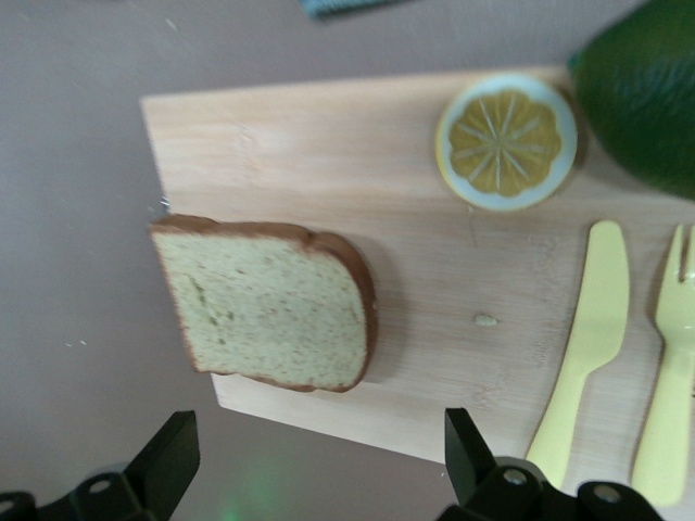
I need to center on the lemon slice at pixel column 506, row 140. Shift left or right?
Right
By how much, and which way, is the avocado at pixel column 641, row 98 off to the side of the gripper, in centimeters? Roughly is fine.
Right by 9 cm
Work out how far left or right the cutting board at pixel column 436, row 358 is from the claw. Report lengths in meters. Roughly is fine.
Right by 0.06 m
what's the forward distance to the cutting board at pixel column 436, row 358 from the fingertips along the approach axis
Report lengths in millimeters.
Approx. 81 mm
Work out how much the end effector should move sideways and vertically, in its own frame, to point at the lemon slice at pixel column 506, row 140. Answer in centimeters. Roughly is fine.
Right by 8 cm, then up by 11 cm
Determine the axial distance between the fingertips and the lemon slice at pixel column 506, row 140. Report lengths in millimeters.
Approx. 30 mm
